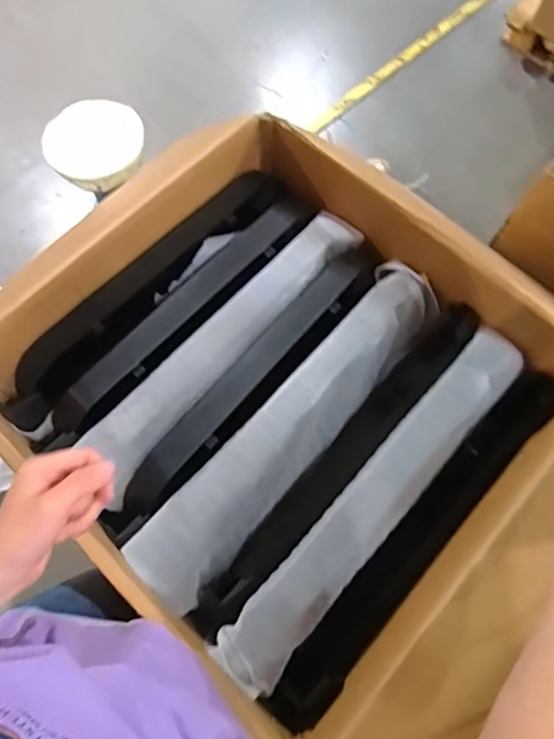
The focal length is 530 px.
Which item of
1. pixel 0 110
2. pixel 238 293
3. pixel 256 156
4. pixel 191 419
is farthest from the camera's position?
pixel 0 110

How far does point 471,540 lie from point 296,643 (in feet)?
0.70

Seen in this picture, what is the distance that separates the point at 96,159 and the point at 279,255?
3.063 feet

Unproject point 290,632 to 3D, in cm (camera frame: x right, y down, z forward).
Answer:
(1.4, 27.4, 53.9)

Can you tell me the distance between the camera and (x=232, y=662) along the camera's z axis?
1.735 feet

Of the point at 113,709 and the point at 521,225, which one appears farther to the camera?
the point at 521,225

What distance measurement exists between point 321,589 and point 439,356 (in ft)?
1.10

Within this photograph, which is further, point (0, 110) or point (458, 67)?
point (458, 67)

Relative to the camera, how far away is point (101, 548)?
50.1 centimetres

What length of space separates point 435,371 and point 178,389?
33.0 cm

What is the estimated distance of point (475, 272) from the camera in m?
0.66

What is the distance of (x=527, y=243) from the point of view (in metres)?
0.82

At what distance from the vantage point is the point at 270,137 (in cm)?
75.4

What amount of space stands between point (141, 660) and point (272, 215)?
1.855 ft

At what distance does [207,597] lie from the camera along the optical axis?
632 mm

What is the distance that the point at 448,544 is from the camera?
24.66 inches

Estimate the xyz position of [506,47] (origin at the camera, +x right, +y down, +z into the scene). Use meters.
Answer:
(0.847, -1.188, 1.996)

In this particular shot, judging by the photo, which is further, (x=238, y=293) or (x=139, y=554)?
(x=238, y=293)

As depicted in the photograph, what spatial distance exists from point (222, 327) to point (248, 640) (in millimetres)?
369

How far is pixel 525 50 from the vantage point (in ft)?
6.29

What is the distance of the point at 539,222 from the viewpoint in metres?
0.79

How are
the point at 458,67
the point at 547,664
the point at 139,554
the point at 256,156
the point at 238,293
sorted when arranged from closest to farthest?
the point at 547,664 → the point at 139,554 → the point at 238,293 → the point at 256,156 → the point at 458,67

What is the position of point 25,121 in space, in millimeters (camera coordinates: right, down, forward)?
(-836, -821, 1761)
